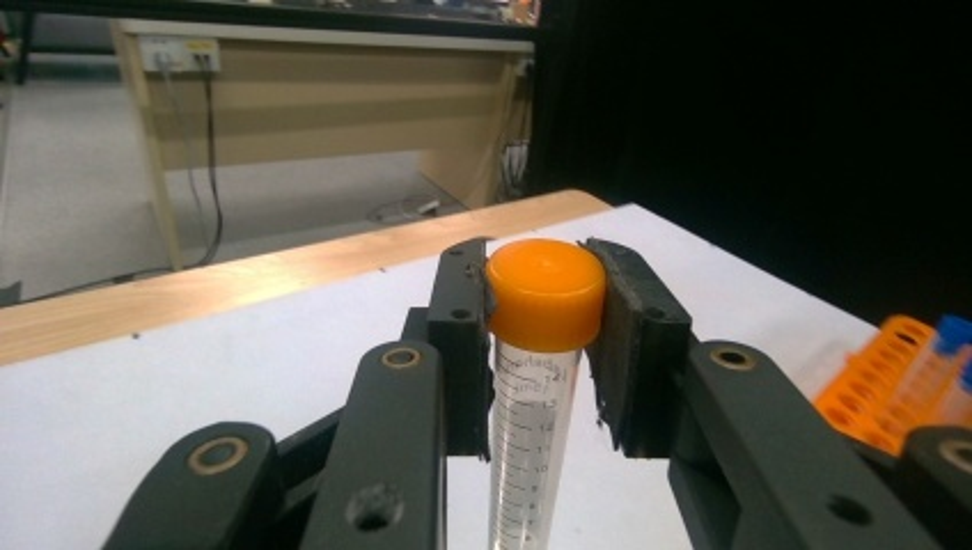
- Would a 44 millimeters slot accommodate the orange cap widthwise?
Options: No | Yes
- Yes
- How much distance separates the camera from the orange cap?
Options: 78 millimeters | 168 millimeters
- 78 millimeters
